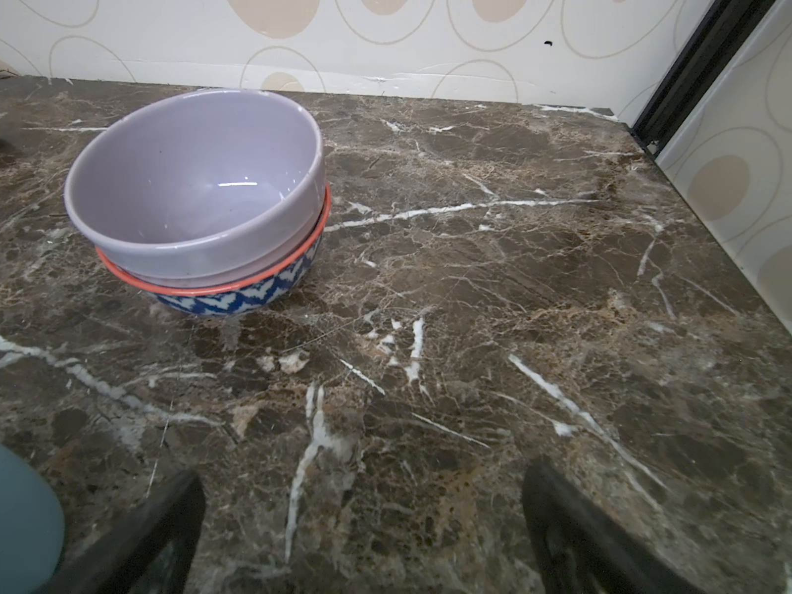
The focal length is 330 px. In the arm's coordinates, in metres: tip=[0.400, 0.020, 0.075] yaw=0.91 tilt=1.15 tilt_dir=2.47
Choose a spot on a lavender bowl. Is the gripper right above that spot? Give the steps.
Lavender bowl: pixel (194, 188)
Spot straight below the gripper: (358, 518)
Gap right in the image ≈ -0.097 m
Gap up in the image ≈ 0.150 m
Image right, in the arm's axes = (cos(yaw), sin(yaw)) = (cos(0.91), sin(0.91)) = (0.614, 0.790)
Image up, in the arm's axes = (-sin(yaw), cos(yaw)) = (-0.790, 0.614)
Move = gap right × image right + gap up × image up = -0.097 × (0.614, 0.790) + 0.150 × (-0.790, 0.614) = (-0.178, 0.015) m
New position = tip + move = (0.400, 0.020) + (-0.178, 0.015) = (0.222, 0.035) m
Distance to move = √((-0.178)² + 0.015²) = 0.179 m
Lined up (within 0.02 m)? 0.179 ≥ 0.02, so no
